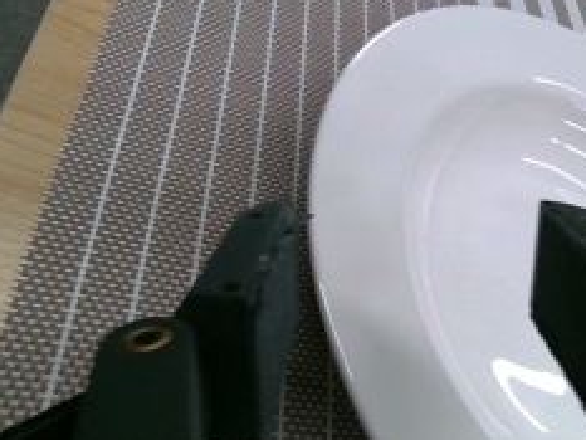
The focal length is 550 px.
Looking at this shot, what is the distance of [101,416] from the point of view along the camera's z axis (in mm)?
59

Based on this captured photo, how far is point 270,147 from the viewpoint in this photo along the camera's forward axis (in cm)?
17.1

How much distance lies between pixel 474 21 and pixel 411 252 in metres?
0.10

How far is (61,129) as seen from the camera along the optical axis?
0.501 feet

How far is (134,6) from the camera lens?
0.18m

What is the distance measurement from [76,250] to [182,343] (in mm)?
79

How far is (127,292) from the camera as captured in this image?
13.7cm

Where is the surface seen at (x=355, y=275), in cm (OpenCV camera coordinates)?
(1.2, 1.1, 10.4)

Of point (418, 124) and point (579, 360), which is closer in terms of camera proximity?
point (579, 360)

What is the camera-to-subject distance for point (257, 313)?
73 mm

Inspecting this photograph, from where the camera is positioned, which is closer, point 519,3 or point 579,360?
point 579,360

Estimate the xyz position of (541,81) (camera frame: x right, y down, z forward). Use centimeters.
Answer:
(9.2, -5.1, 19.0)

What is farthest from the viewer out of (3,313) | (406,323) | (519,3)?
(519,3)

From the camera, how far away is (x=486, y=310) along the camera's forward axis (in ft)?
0.53

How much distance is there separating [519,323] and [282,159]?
0.09m

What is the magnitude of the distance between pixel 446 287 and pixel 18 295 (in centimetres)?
11.0

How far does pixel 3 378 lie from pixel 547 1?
0.987ft

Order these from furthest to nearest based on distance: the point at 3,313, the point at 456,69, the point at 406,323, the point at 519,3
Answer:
the point at 519,3, the point at 456,69, the point at 3,313, the point at 406,323

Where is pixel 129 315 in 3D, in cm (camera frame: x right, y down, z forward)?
(-3.7, 2.2, 13.4)

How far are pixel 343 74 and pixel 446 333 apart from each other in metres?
0.08

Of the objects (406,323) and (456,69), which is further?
(456,69)

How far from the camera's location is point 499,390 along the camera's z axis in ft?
0.49

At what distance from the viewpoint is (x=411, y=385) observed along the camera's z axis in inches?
3.82
